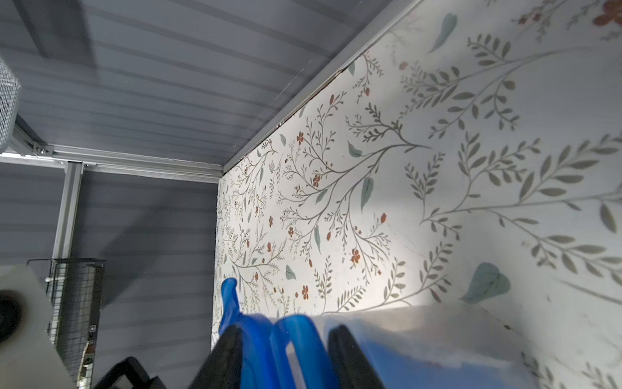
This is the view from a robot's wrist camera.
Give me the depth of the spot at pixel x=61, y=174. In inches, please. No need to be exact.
It's roughly 26 inches from the lens.
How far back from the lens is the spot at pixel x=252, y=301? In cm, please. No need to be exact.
Close to 52 centimeters.
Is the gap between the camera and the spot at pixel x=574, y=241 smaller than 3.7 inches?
nope
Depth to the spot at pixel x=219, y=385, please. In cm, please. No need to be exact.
Depth: 7 centimeters.
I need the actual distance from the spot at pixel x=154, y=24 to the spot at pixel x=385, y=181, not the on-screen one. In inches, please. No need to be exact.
The distance is about 12 inches.
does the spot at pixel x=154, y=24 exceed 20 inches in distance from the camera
nope
